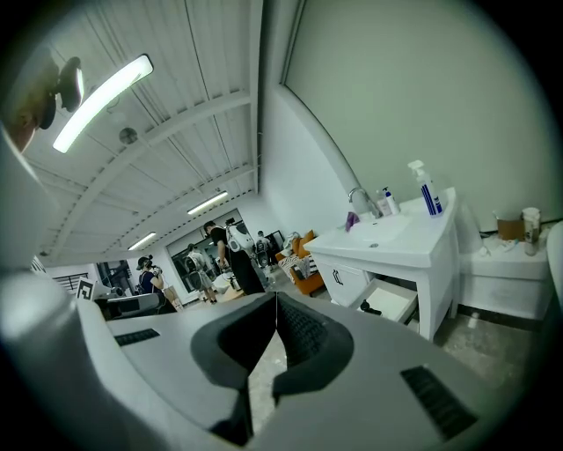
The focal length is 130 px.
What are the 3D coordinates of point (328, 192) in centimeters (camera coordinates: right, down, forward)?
(51.9, -36.1, 131.1)

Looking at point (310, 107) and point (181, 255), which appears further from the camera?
point (181, 255)

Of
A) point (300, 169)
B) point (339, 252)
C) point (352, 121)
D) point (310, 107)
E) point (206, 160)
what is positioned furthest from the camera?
point (206, 160)

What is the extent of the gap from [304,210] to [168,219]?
4056mm

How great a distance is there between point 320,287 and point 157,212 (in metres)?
4.081

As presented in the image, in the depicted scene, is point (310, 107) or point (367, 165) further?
point (310, 107)

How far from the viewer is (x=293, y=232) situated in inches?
118.57

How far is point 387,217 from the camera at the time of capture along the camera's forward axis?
699 millimetres

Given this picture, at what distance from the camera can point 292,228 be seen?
3.283m

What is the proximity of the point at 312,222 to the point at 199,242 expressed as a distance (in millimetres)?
4168

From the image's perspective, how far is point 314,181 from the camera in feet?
4.734

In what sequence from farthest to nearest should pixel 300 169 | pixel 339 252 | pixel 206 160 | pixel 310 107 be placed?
pixel 206 160 > pixel 300 169 > pixel 310 107 > pixel 339 252

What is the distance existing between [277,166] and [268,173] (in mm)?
711

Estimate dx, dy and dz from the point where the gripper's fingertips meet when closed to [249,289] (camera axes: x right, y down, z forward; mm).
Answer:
(-400, 812, 1618)

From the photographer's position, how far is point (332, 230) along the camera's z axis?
1.222 metres

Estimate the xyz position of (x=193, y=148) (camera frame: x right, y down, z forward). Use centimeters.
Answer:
(-144.3, -132.6, 181.8)

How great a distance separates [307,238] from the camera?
2.115m

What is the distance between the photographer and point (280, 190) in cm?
277.5

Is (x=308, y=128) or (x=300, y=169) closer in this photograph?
(x=308, y=128)

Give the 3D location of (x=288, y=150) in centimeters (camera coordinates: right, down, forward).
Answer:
(12.4, -102.1, 161.6)

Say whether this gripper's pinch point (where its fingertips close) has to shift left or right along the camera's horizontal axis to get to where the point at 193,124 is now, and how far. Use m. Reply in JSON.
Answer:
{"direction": "left", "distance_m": 1.199}

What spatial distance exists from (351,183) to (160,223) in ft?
15.773

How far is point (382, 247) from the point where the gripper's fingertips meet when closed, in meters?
0.478

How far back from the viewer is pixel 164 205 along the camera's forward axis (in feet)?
8.975

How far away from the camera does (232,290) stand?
2.140m

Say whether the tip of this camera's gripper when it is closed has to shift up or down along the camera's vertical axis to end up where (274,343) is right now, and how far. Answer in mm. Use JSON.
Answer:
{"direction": "down", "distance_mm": 1159}

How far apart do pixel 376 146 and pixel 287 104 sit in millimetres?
998
